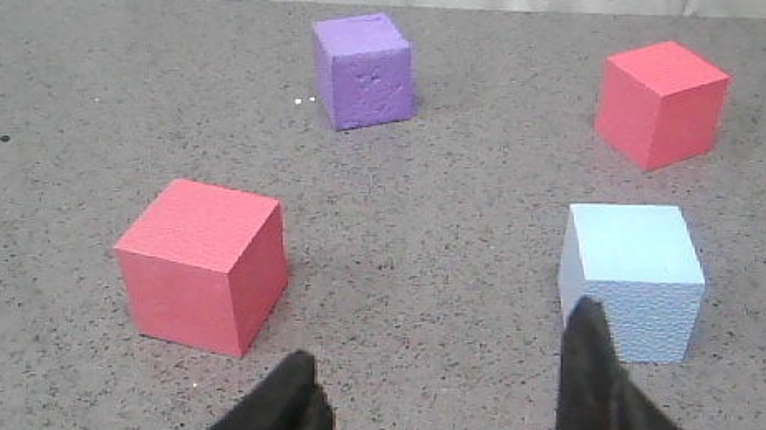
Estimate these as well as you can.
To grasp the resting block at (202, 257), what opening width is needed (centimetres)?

About 10 centimetres, judging by the image.

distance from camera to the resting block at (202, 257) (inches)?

Roughly 15 inches from the viewpoint.

